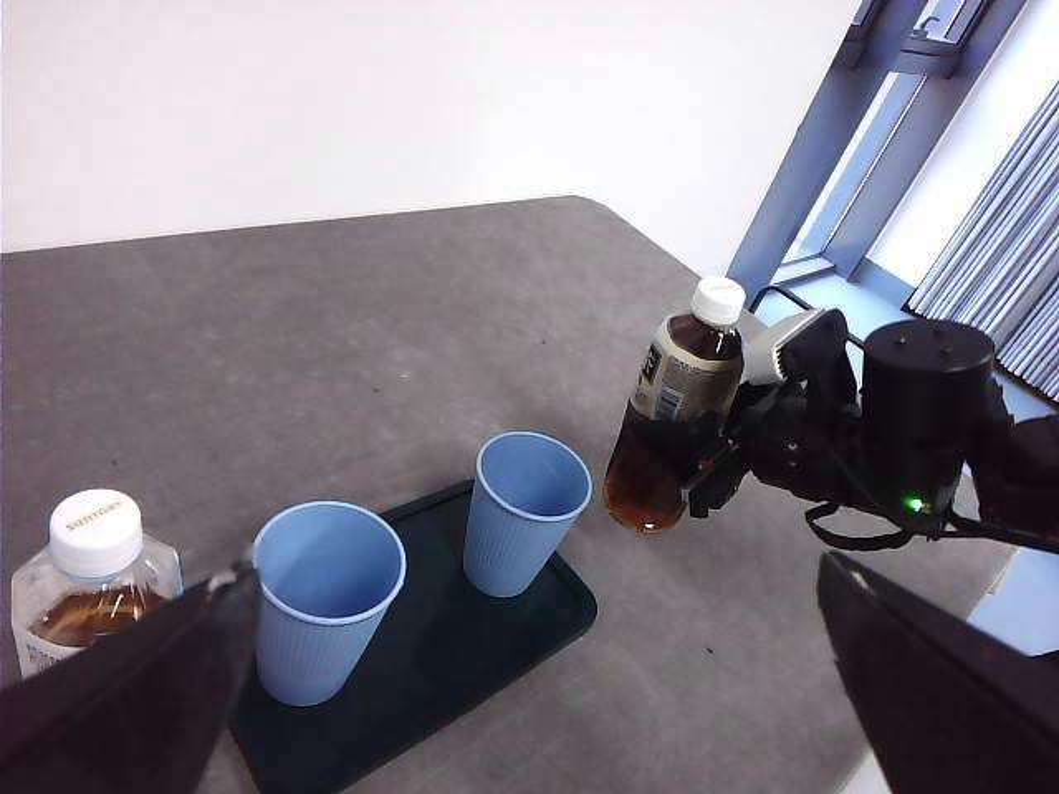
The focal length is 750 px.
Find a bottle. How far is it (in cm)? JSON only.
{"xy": [682, 397], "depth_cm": 52.5}
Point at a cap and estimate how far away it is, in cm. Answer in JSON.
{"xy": [96, 525], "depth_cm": 28.0}
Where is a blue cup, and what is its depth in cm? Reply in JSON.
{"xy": [328, 558], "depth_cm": 46.3}
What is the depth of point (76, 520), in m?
0.278
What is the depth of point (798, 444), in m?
0.472
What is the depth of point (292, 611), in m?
0.391
